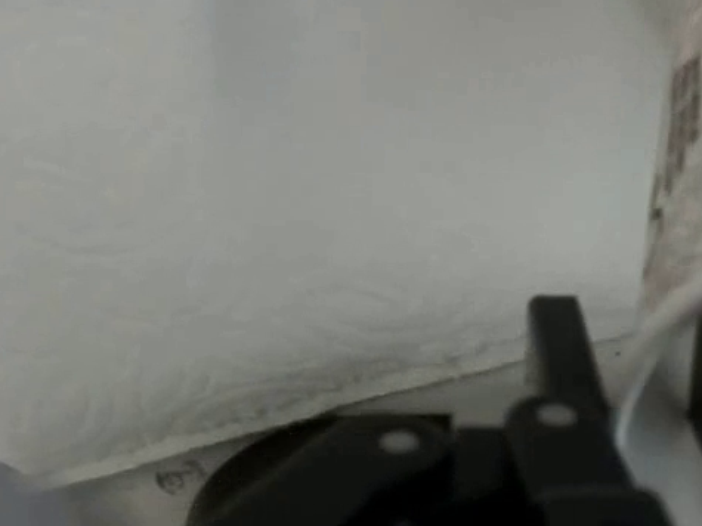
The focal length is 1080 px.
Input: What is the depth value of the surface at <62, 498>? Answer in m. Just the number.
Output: 0.313
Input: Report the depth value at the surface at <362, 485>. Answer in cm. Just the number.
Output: 11.2
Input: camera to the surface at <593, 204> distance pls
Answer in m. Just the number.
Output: 0.243
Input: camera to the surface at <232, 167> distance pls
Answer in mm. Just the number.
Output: 245
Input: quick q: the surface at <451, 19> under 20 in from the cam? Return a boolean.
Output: true
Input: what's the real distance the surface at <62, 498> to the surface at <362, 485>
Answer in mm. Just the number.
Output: 222
